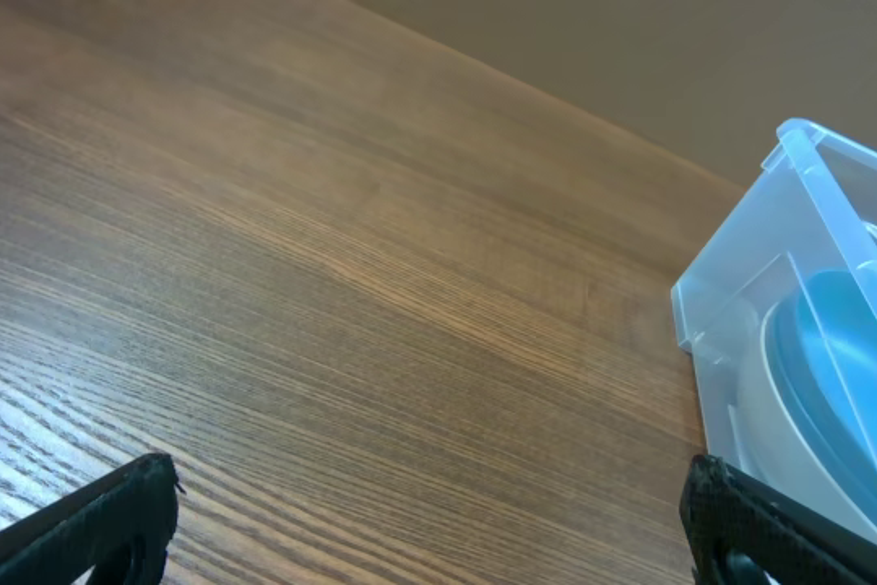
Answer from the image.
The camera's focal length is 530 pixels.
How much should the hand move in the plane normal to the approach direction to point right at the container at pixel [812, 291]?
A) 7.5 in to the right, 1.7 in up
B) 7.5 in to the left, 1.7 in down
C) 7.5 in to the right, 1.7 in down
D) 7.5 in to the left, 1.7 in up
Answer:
C) 7.5 in to the right, 1.7 in down
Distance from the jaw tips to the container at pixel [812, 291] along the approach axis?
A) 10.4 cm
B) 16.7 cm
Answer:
B) 16.7 cm
